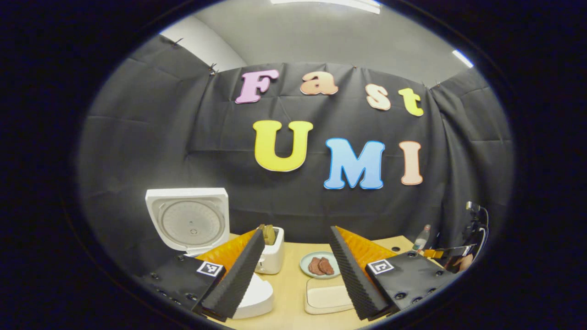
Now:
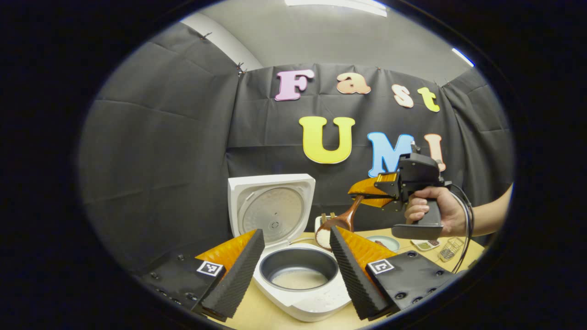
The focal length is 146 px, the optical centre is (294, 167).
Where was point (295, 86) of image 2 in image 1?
[257, 88]
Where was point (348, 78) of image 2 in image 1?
[315, 77]
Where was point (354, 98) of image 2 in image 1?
[317, 100]
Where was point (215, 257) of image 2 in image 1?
on the gripper
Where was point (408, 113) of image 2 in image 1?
[382, 117]
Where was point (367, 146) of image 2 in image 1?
[326, 153]
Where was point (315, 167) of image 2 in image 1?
[267, 175]
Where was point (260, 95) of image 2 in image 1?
[222, 98]
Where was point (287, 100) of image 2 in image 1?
[247, 103]
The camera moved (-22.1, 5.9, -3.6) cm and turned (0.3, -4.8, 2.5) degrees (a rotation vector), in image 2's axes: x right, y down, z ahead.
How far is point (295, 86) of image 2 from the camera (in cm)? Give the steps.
Match in image 1: (257, 88)
Lens distortion: too large to triangulate
Estimated depth ~ 92.4 cm
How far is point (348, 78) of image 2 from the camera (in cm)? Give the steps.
Match in image 1: (315, 77)
Lens distortion: too large to triangulate
Estimated depth ~ 85.5 cm
